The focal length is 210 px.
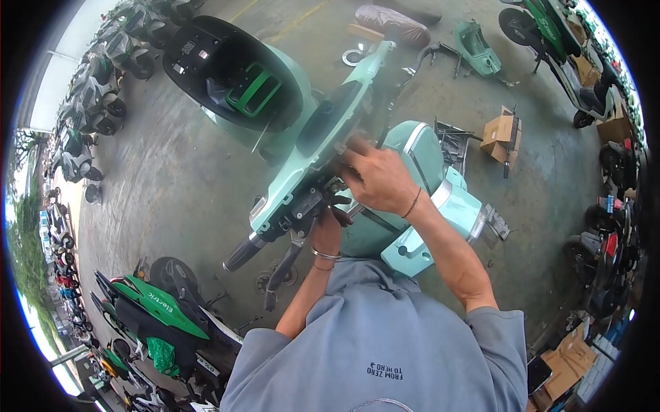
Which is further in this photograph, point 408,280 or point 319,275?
point 408,280

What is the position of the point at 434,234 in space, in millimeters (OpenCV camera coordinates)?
(155, 45, 288)

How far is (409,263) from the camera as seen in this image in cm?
46.0

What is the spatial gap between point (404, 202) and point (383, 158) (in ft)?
0.215

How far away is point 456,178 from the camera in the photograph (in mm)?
593

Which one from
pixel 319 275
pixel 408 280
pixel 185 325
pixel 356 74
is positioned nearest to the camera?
pixel 356 74

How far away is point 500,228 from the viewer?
4.148ft

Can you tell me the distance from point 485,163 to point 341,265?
142.1 centimetres

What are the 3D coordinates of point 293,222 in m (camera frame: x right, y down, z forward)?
(-0.058, 0.028, 0.328)

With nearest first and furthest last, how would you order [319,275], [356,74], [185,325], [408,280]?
[356,74] < [319,275] < [408,280] < [185,325]

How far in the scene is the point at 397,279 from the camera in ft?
1.632

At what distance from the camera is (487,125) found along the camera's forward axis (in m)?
1.202

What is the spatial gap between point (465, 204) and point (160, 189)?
225.9 centimetres

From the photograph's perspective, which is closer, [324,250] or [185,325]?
[324,250]

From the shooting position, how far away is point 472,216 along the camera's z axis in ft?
1.494

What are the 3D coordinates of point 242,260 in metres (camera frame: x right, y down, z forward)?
(-0.166, 0.106, 0.365)

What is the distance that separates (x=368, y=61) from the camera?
31.0 centimetres

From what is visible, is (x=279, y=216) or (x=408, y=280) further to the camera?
(x=408, y=280)

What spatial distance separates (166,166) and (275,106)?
158.9cm

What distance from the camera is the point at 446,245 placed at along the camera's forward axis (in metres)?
0.290

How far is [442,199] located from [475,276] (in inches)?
9.64

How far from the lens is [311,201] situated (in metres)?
0.309

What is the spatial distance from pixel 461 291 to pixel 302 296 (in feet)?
1.001
